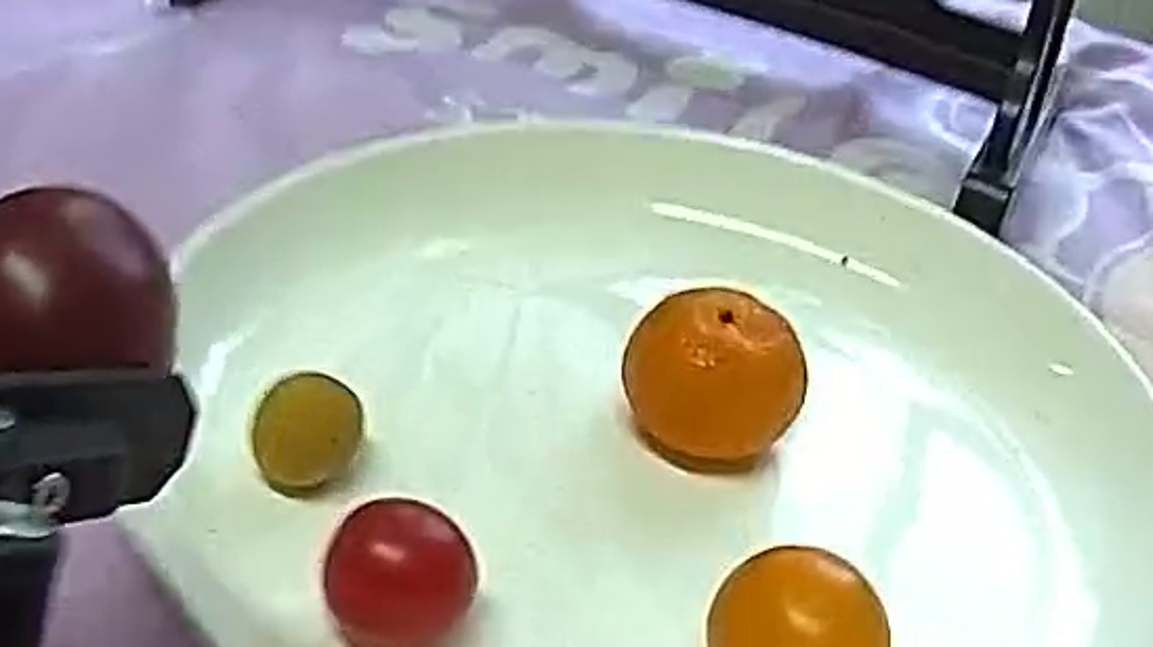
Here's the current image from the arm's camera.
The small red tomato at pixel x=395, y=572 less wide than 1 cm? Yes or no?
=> No
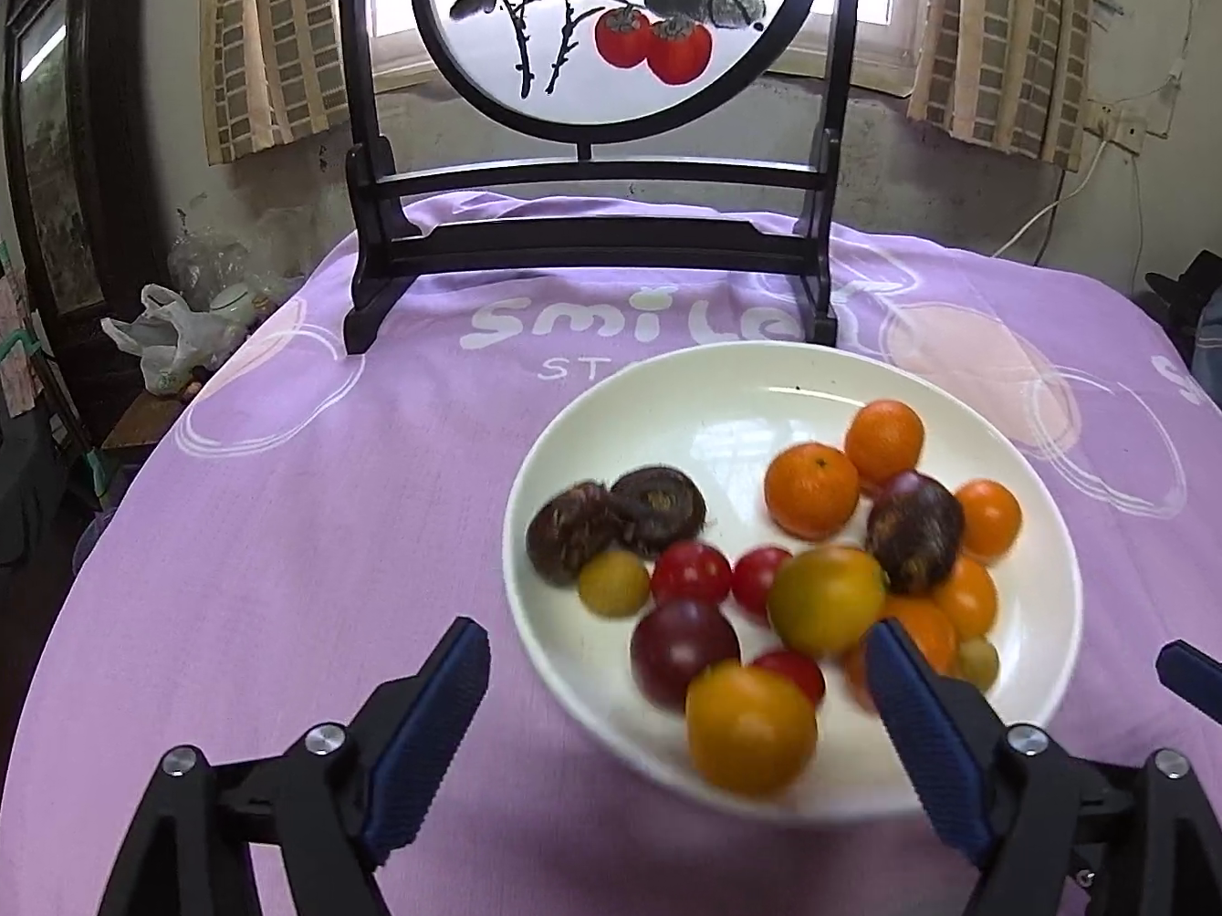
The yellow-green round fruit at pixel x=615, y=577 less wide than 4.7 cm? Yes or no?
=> Yes
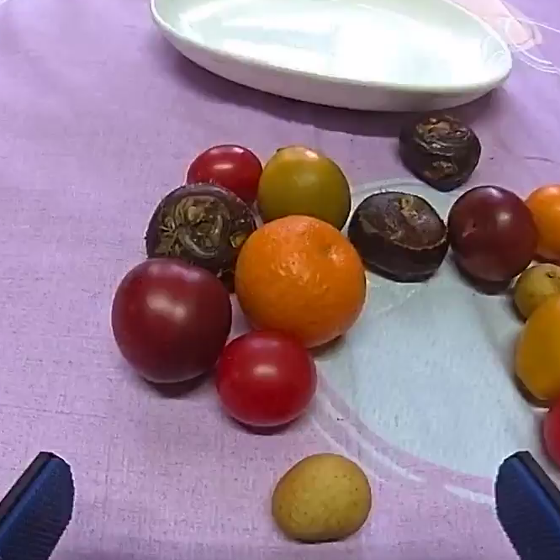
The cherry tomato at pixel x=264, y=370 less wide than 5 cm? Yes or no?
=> Yes
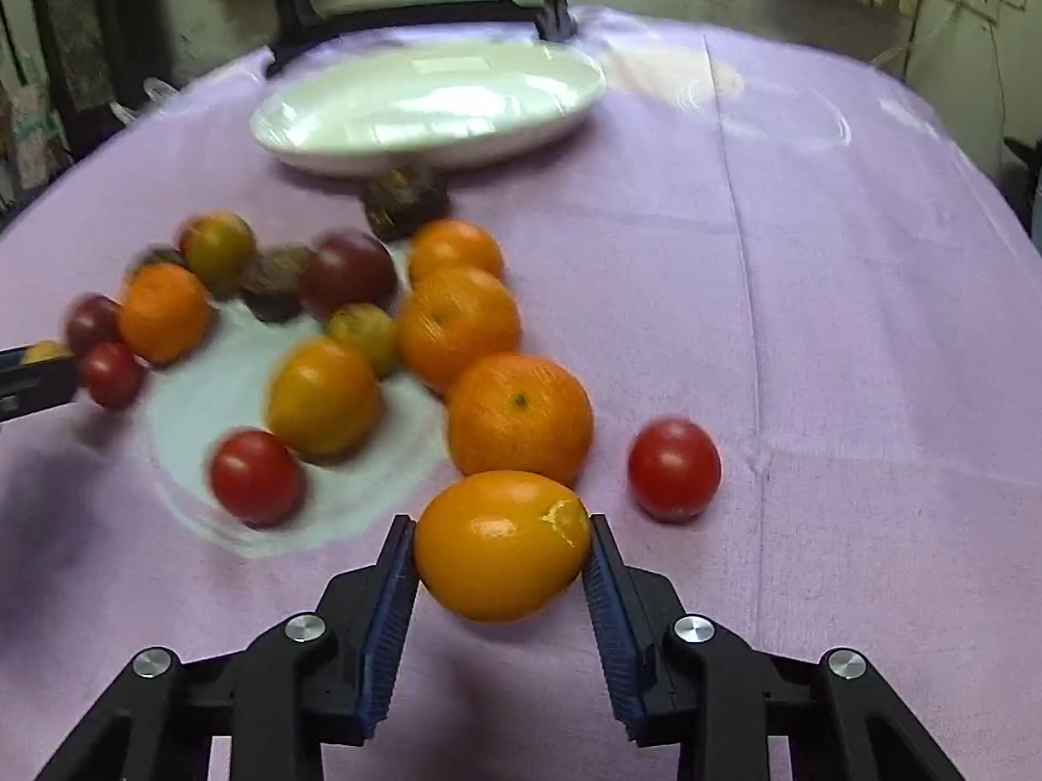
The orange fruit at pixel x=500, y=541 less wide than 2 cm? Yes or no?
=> No
